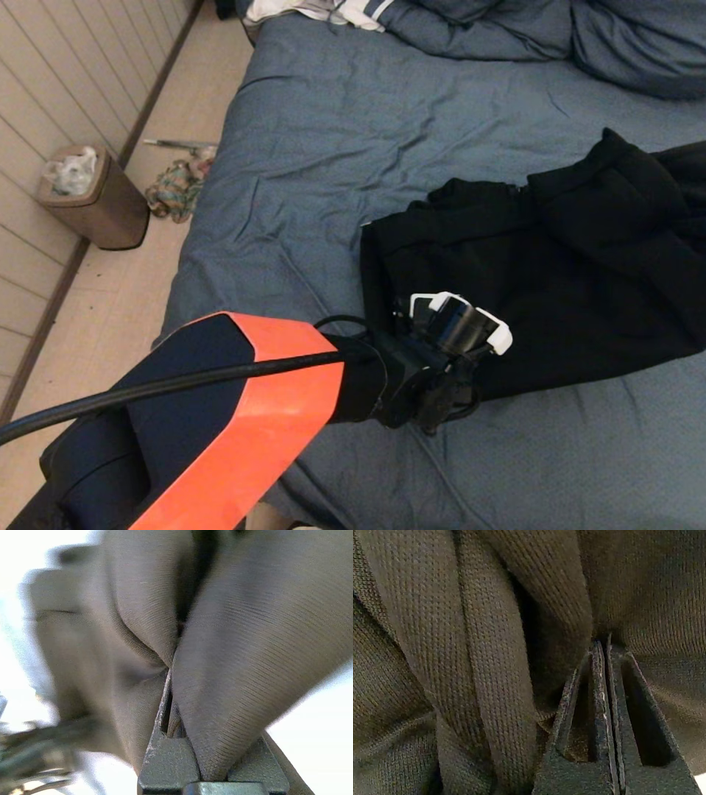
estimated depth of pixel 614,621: 0.122 m
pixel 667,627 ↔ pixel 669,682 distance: 0.025 m
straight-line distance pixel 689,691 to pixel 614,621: 0.047 m
